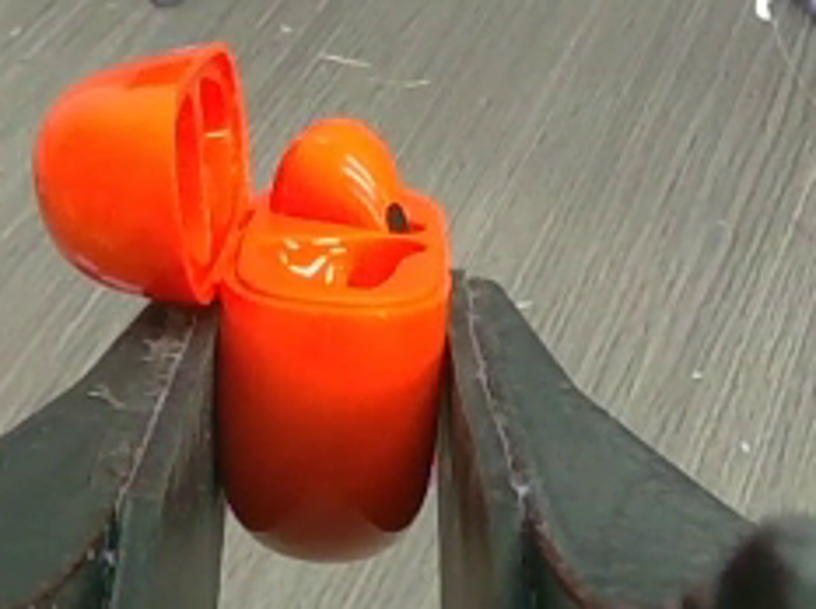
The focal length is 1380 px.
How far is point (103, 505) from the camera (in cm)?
8.4
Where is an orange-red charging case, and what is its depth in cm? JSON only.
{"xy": [320, 271], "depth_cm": 12.6}
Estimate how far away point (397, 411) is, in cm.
12.4
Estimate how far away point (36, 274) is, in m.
0.387
